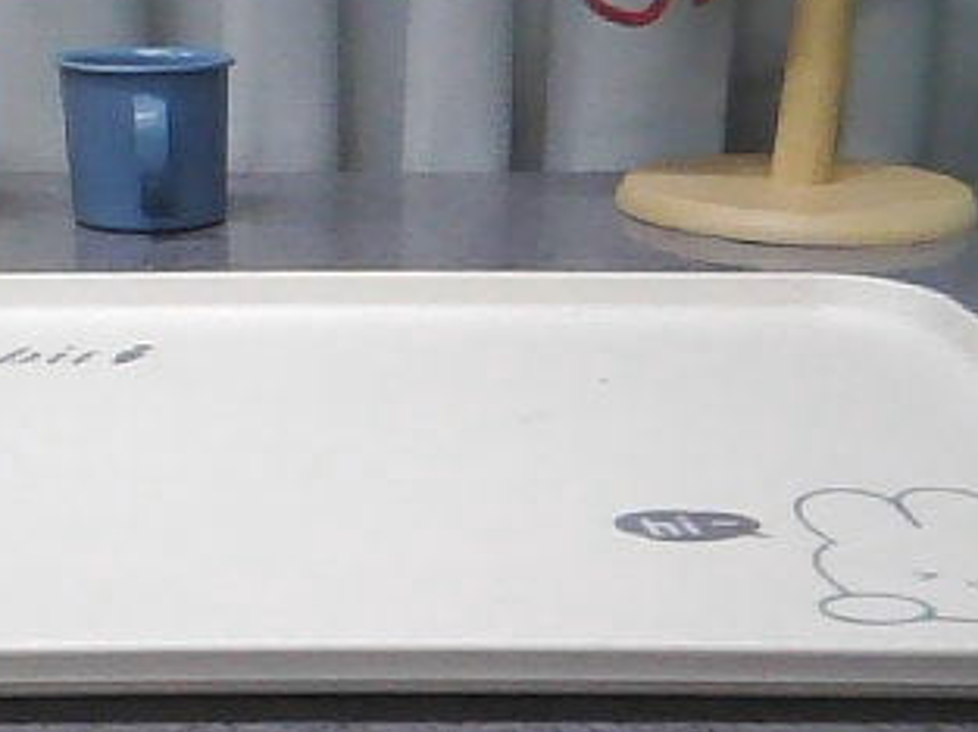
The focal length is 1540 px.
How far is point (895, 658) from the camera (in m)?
0.265
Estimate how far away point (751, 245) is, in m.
0.620
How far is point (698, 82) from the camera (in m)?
0.753
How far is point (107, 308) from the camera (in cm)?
50.5
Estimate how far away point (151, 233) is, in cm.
63.7
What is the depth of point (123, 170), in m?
0.621
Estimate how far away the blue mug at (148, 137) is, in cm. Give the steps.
True span ≈ 6.4 cm
Edges: (70, 137), (226, 137)
Span in the image = 226 - 70 = 156 px
Distance from the camera = focal length · true span / span in the image = 1540 · 6.4 / 156 = 63.2 cm
